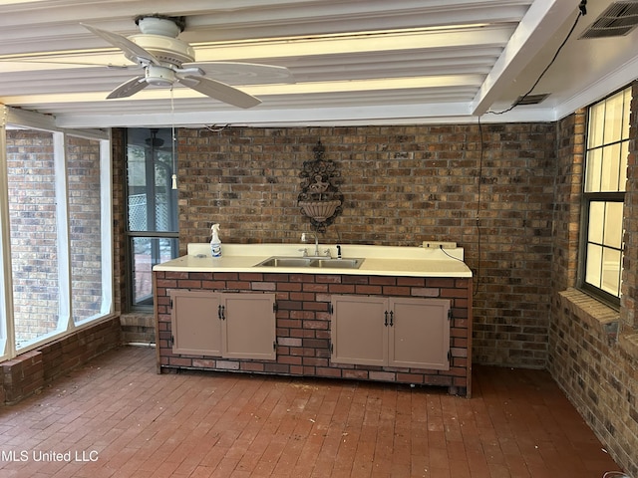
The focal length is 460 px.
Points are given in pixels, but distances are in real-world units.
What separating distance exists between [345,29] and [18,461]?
3.03m

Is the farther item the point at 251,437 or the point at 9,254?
the point at 9,254

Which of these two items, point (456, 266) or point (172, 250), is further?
point (172, 250)

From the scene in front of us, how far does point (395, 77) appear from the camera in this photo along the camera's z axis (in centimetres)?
294

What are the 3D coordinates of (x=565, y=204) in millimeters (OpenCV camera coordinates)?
(1982, -276, 3730)

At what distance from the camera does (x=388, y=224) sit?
14.1 feet

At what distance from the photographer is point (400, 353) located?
3635 millimetres

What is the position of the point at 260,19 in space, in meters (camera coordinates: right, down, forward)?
(-0.25, -0.95, 2.02)

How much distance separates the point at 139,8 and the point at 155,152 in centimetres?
296

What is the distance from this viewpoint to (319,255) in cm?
435

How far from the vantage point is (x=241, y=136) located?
14.7 feet

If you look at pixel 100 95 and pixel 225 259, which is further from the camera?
pixel 225 259

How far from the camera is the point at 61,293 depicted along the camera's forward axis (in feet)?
14.1

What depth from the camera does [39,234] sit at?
4371 millimetres

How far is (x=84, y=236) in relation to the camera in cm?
466

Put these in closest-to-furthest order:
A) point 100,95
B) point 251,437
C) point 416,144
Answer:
point 251,437, point 100,95, point 416,144

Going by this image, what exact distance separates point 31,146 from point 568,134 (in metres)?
4.73

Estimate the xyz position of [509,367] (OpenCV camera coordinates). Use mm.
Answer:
(1720, 1163, 4184)

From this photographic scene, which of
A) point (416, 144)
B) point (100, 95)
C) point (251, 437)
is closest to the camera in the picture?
point (251, 437)

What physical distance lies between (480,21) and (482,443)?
8.03ft

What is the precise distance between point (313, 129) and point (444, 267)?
1.75 meters

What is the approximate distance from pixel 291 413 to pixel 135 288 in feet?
8.27

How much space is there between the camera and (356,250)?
4.32 meters
